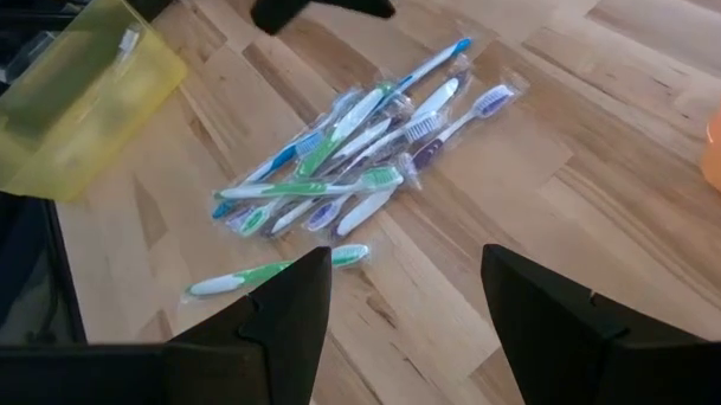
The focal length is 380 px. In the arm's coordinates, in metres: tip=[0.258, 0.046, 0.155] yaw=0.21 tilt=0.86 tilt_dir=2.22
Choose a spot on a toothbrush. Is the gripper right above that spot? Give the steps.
Toothbrush: pixel (384, 177)
Where the gripper would land: (506, 310)
Error right in the image ≈ -0.080 m
Error up in the image ≈ 0.105 m
Image right, in the arm's axes = (cos(yaw), sin(yaw)) = (cos(0.21), sin(0.21)) = (0.978, 0.208)
Image up, in the arm's axes = (-sin(yaw), cos(yaw)) = (-0.208, 0.978)
Move = error right * image right + error up * image up = -0.080 * (0.978, 0.208) + 0.105 * (-0.208, 0.978) = (-0.100, 0.086) m
New position = tip + move = (0.258, 0.046) + (-0.100, 0.086) = (0.158, 0.132) m
Length of the move = sqrt((-0.100)^2 + 0.086^2) = 0.132 m
Lined up (within 0.02 m)? 0.132 >= 0.02, so no
